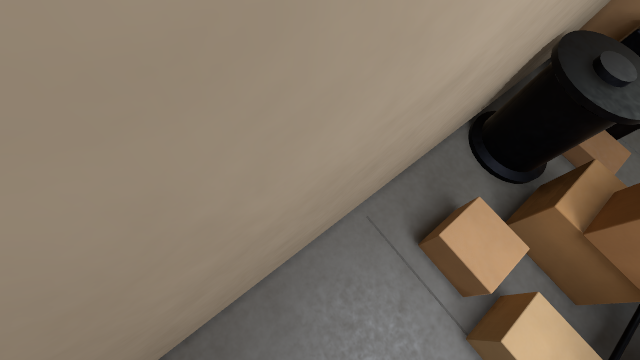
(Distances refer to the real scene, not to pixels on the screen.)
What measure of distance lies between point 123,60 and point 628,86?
2651 mm

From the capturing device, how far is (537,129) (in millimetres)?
2181

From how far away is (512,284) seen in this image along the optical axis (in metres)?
2.246

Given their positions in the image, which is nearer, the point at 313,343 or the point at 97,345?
the point at 97,345

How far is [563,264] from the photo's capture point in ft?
7.066

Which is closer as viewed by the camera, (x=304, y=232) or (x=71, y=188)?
(x=71, y=188)

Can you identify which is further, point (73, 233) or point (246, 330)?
point (246, 330)

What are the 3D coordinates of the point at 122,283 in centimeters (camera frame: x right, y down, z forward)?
(-33.9, 17.8, 54.4)

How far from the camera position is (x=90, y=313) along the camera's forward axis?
556 millimetres

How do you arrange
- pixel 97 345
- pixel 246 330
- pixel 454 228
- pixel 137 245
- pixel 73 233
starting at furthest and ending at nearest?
pixel 454 228 > pixel 246 330 > pixel 97 345 > pixel 137 245 > pixel 73 233

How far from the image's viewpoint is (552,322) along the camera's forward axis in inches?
71.91

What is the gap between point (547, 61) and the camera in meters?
3.346

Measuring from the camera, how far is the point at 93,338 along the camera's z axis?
0.679 m

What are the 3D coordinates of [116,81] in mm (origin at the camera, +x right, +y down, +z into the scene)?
(-149, -72, 233)

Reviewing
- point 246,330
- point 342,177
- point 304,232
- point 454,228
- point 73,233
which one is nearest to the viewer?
point 73,233

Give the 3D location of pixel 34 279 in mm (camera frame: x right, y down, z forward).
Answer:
(-327, 114, 363)

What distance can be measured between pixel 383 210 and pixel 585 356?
4.555 feet

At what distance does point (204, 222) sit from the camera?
0.570 m

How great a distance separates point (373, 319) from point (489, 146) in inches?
65.20

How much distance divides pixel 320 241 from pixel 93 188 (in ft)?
6.193

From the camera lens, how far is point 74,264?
39.4 centimetres

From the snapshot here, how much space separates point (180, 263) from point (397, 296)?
172.4cm

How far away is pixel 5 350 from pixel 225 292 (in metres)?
0.980
